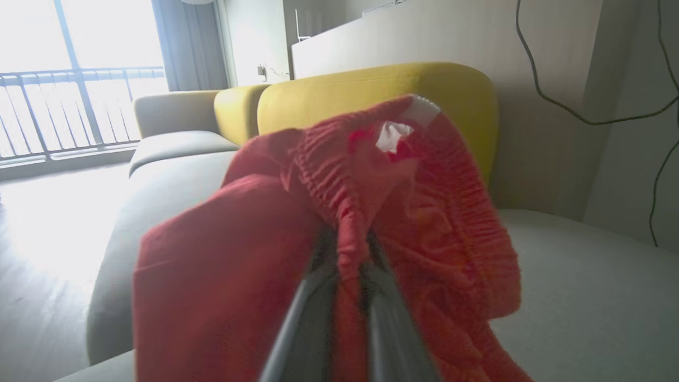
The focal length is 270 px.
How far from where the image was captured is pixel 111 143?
10.144 feet

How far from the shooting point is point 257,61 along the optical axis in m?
2.211

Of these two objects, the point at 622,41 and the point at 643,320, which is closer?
the point at 643,320

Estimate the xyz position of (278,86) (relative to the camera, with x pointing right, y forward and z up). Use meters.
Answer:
(-0.271, 1.255, 0.466)

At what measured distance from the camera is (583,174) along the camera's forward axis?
1.940 feet

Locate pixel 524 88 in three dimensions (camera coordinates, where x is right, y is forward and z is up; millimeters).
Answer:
(428, 626, 239)

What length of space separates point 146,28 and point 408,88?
3.662 meters

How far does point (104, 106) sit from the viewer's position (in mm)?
2992

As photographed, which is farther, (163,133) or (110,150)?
(110,150)

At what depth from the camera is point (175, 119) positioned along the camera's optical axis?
93.61 inches

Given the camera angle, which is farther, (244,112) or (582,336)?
(244,112)

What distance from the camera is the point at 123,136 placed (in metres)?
3.138

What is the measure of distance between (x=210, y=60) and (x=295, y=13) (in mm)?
2063

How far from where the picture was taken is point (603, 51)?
51.2 centimetres

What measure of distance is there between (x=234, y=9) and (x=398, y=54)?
7.195ft

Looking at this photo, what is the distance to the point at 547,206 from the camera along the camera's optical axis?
63.4 centimetres

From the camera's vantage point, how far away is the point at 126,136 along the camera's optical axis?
3.149 m

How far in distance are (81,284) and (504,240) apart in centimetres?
144.7

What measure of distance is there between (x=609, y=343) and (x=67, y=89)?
418.9 centimetres

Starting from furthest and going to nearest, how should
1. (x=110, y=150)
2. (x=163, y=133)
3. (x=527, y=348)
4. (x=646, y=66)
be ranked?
(x=110, y=150) > (x=163, y=133) > (x=646, y=66) > (x=527, y=348)

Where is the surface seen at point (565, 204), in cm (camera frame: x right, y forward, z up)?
(52.4, 60.6, -3.2)

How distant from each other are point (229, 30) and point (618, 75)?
306.4 centimetres

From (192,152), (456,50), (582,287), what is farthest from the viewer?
(192,152)
